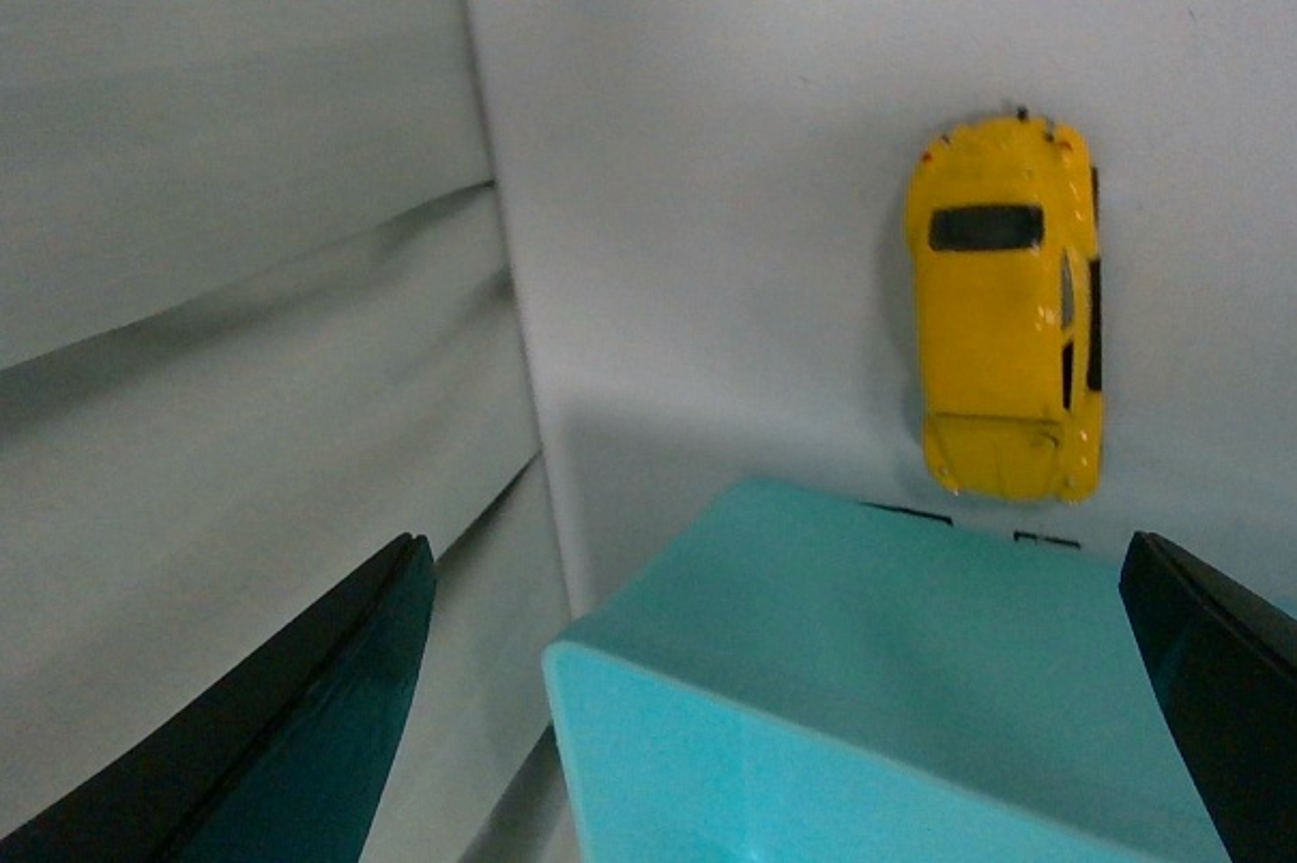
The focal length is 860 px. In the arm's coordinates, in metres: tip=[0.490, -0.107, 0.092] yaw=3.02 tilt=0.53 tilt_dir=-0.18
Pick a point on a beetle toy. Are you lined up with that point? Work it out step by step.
Beetle toy: pixel (1006, 310)
Spot straight below the gripper: (999, 231)
Gap right in the picture ~ 0.006 m
Gap up in the picture ~ -0.016 m
Picture right, in the arm's axes = (cos(yaw), sin(yaw)) = (cos(3.02), sin(3.02)) = (-0.993, 0.121)
Picture up, in the arm's axes = (-sin(yaw), cos(yaw)) = (-0.121, -0.993)
Move = gap right * picture right + gap up * picture up = 0.006 * (-0.993, 0.121) + (-0.016) * (-0.121, -0.993) = (-0.004, 0.017) m
Target = tip + move = (0.490, -0.107) + (-0.004, 0.017) = (0.486, -0.090) m
Distance to move = sqrt((-0.004)**2 + 0.017**2) = 0.017 m
Lined up (within 0.02 m)? 0.017 < 0.02, so yes
